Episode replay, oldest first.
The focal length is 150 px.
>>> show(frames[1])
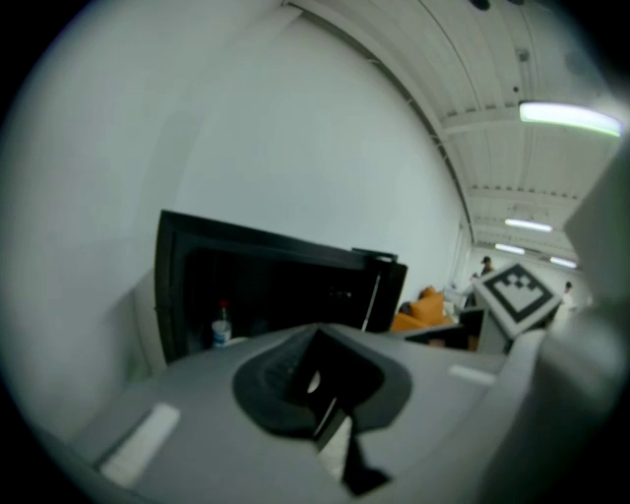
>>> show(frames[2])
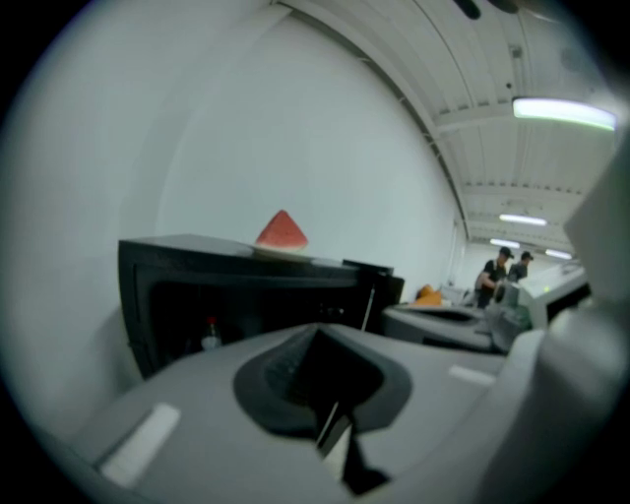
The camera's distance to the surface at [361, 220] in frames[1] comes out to 32.8 inches.
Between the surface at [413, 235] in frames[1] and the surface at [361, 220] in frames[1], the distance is 30.2 inches.
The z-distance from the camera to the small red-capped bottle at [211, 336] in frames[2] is 13.5 inches.
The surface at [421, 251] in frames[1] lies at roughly 55.3 inches from the camera.
